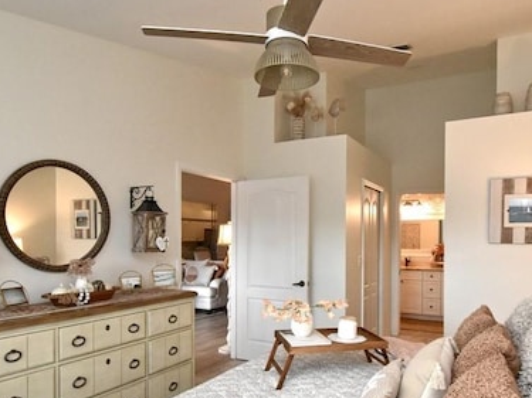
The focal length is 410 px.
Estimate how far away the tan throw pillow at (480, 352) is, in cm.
153.0
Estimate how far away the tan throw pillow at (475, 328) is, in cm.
199.7
